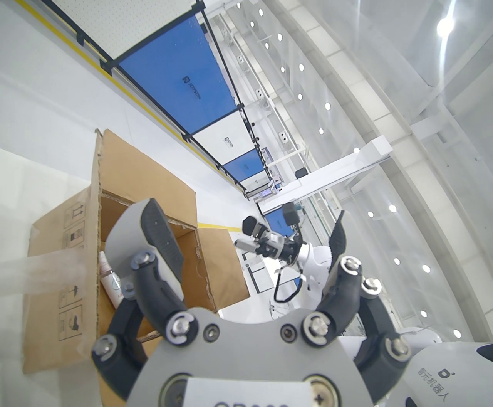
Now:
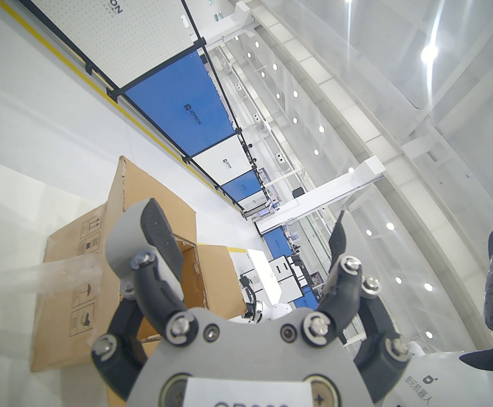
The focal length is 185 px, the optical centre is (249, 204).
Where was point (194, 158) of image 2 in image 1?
[194, 135]
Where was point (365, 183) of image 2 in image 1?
[370, 164]
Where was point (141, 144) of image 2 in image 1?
[139, 121]
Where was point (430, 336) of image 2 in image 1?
[425, 315]
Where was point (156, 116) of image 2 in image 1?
[153, 91]
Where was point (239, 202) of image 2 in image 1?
[241, 182]
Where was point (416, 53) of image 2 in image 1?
[432, 25]
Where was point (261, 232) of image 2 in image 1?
[263, 212]
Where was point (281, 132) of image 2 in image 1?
[285, 109]
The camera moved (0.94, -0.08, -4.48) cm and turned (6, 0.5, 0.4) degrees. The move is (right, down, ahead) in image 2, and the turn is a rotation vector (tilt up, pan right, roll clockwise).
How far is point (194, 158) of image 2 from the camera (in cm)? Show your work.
In image 1: (194, 135)
Lens distortion: small
Without the rotation = (194, 135) rotated by (-6, -0.5, -0.4) degrees = (194, 157)
Disparity in y = 157 - 158 = -1 px, too small to triangulate
Depth ≈ 322.6 cm
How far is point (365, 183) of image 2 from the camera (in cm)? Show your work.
In image 1: (370, 164)
Lens distortion: small
Without the rotation = (370, 164) rotated by (-6, -0.5, -0.4) degrees = (365, 183)
Disparity in x = 365 - 365 = 0 px, too small to triangulate
Depth ≈ 536.9 cm
